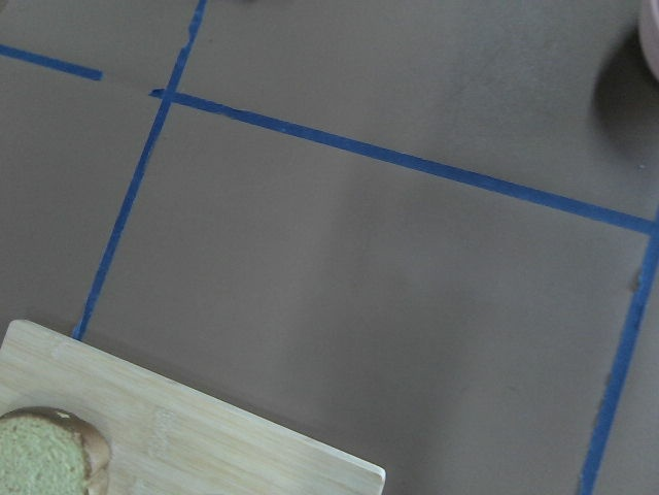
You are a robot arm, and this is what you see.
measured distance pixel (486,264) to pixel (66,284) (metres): 0.356
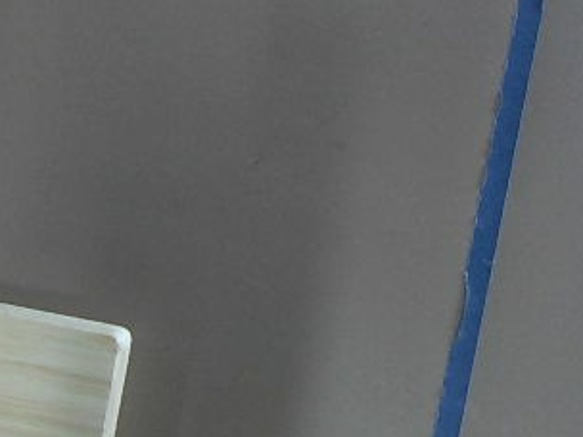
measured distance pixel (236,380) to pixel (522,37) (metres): 0.175
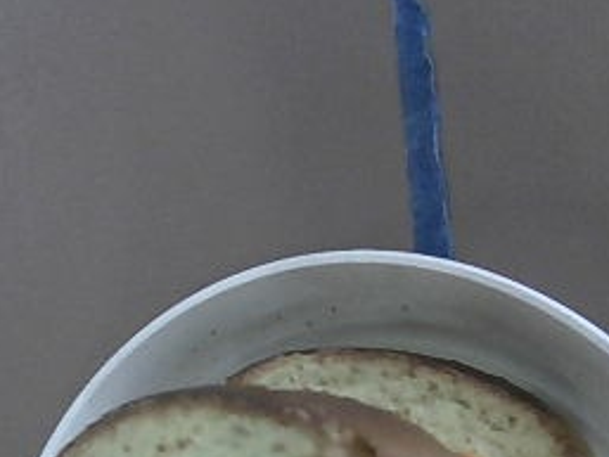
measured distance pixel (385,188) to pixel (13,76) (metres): 0.137
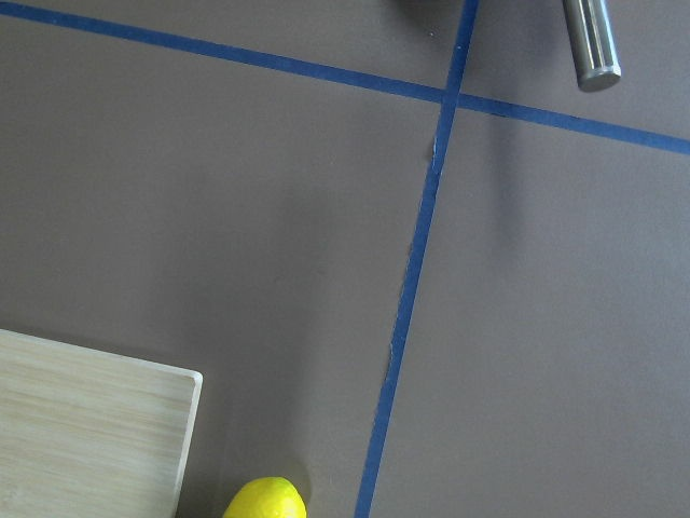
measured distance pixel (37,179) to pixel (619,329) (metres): 0.424
